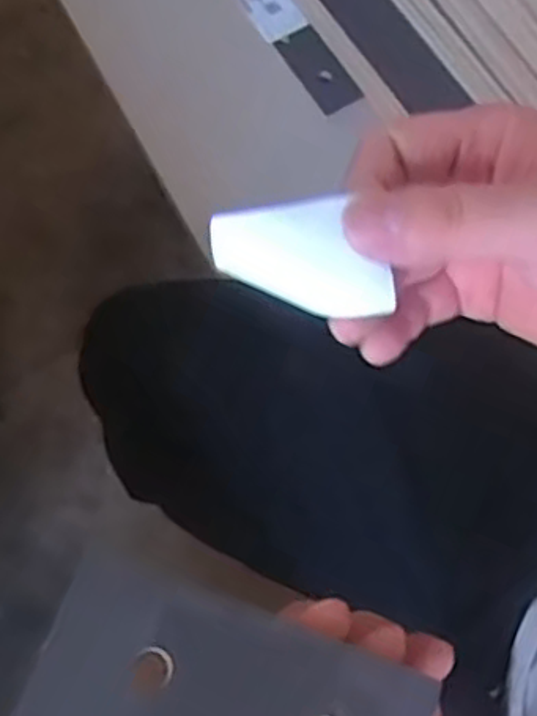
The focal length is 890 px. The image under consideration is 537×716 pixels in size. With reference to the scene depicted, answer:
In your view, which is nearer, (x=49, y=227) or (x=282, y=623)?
(x=282, y=623)

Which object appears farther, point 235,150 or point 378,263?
point 235,150

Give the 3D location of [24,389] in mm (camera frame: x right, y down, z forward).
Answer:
(-363, 46, 1315)

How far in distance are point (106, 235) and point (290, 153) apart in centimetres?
79.7

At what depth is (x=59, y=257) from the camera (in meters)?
1.440

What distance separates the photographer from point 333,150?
0.696 m

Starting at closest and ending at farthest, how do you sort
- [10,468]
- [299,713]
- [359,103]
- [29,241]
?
[299,713] < [359,103] < [10,468] < [29,241]

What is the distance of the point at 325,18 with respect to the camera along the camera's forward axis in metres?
0.727

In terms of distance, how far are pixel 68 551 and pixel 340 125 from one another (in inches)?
30.91

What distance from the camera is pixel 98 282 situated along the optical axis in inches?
57.16

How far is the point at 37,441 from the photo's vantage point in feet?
4.162

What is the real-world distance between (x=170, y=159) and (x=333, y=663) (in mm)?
528

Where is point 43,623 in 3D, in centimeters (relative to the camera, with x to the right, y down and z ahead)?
(-30.9, 36.3, 122.4)

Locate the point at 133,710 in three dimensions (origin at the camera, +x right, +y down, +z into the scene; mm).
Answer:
(-41, 105, 269)

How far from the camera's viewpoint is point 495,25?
614mm

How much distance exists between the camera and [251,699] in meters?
0.278

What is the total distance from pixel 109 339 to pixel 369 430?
0.593 feet

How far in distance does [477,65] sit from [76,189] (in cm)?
91.8

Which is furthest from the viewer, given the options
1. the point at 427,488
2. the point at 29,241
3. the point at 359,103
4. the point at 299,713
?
the point at 29,241

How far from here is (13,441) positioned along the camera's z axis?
1.249m

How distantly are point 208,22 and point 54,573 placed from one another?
800mm

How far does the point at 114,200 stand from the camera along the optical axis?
144.8cm

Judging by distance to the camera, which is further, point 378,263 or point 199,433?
point 199,433
